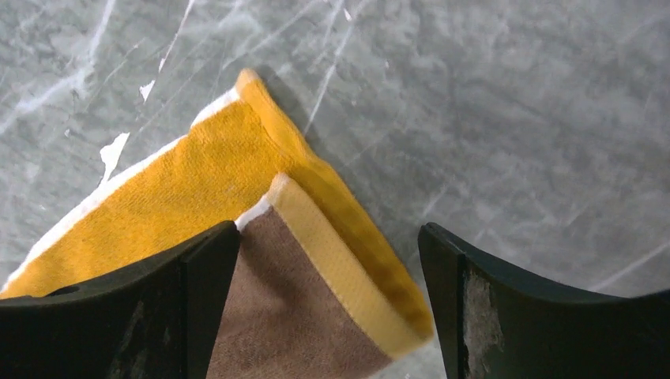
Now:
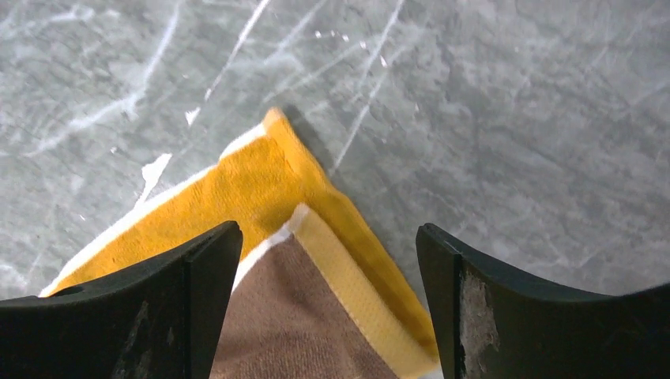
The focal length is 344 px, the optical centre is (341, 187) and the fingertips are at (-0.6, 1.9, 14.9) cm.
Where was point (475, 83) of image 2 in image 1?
[448, 32]
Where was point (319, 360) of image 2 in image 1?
[302, 338]
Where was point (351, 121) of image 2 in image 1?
[318, 84]
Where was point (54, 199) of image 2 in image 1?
[10, 190]
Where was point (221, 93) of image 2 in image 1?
[176, 62]
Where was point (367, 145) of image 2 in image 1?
[336, 109]
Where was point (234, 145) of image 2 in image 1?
[205, 112]
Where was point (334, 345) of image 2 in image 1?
[317, 322]
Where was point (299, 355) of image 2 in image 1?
[281, 333]
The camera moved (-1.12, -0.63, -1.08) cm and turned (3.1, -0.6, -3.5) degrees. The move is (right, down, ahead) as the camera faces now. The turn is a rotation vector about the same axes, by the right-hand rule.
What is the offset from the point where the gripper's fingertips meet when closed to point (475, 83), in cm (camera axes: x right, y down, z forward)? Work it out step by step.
Same point in image 1: (448, 32)
Lens distortion: small
Without the rotation = (448, 32) rotated by (-3.1, 0.6, 3.5) degrees = (458, 60)
Parallax in y = 60 - 83 = -23 px
Pixels from centre = 60 - 187 = -127 px
Depth = (focal length * move down - pixels from centre * move ahead) / parallax = (344 * (-0.63) - (-127) * (-1.08)) / (-23) = (-216.72 - 137.16) / (-23) = -353.88 / (-23) = 15.4 cm
Right of the camera = (x - centre x) * depth / focal length = (475 - 341) * 15.4 / 344 = 6.0 cm
Down from the camera = (y - centre y) * depth / focal length = (83 - 187) * 15.4 / 344 = -4.7 cm
Offset = (right, down, depth) - fingertips = (6.0, -4.7, 15.4) - (-0.6, 1.9, 14.9) = (6.6, -6.6, 0.5) cm
Would closing now pinch that exact spot? no
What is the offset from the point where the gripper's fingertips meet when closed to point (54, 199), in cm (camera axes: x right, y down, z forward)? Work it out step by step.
Same point in image 1: (10, 190)
Lens distortion: small
Without the rotation = (10, 190) rotated by (-3.1, 0.6, 3.5) degrees = (17, 189)
Parallax in x = 17 - 54 = -37 px
Pixels from centre = 17 - 341 = -324 px
Depth = (focal length * move right - pixels from centre * move ahead) / parallax = (344 * (-1.12) - (-324) * (-1.08)) / (-37) = (-385.28 - 349.92) / (-37) = -735.2 / (-37) = 19.9 cm
Right of the camera ~ -16.8 cm
Down from the camera ~ 0.7 cm
Offset = (right, down, depth) - fingertips = (-16.8, 0.7, 19.9) - (-0.6, 1.9, 14.9) = (-16.2, -1.2, 5.0) cm
Would closing now pinch that exact spot? no
